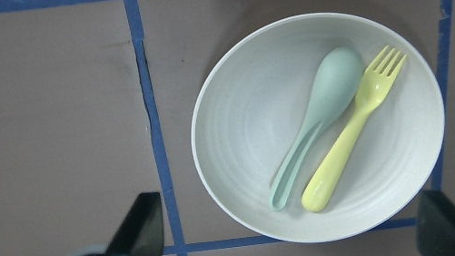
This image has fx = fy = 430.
[request] Euclidean distance, fingertips → the spoon at x=339, y=73?
A) 57 mm
B) 101 mm
C) 325 mm
D) 181 mm
[reply] D)
[request] Find how much the fork at x=380, y=76 is above or below the end effector axis, per the wrist camera. In mm, please.
[reply] up 16 mm
[request] How far away from the viewer does the fork at x=380, y=76 sit?
A) 704 mm
B) 157 mm
C) 74 mm
D) 332 mm
[reply] D)
[request] What left-right shift would put the TCP in line with the fork at x=380, y=76?
A) left 79 mm
B) right 79 mm
[reply] B)
